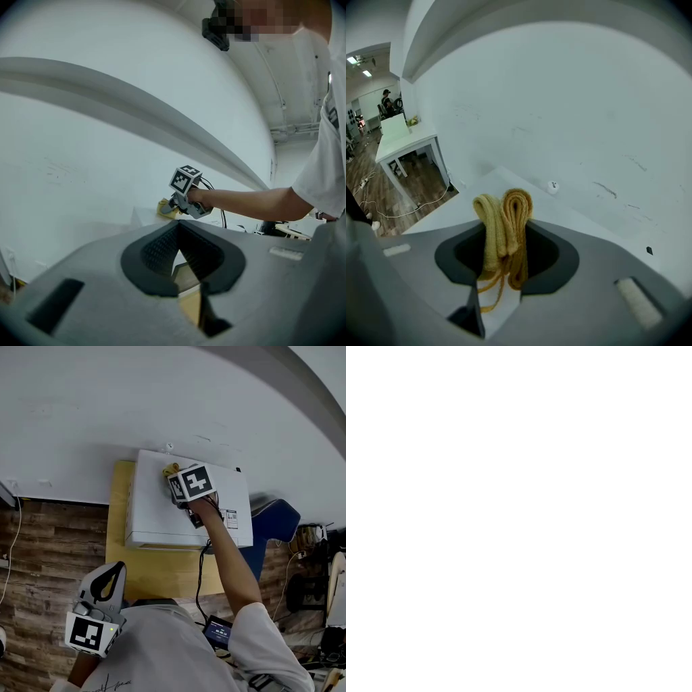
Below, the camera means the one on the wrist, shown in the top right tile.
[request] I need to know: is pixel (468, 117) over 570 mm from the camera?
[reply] No
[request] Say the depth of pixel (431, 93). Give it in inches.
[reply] Close to 20 in.
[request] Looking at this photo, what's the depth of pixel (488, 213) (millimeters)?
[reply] Approximately 82 mm.
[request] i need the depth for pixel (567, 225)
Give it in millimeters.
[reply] Depth: 138 mm.
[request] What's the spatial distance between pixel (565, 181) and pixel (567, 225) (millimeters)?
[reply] I'd say 170 mm.
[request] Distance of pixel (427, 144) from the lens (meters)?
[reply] The depth is 0.75 m.
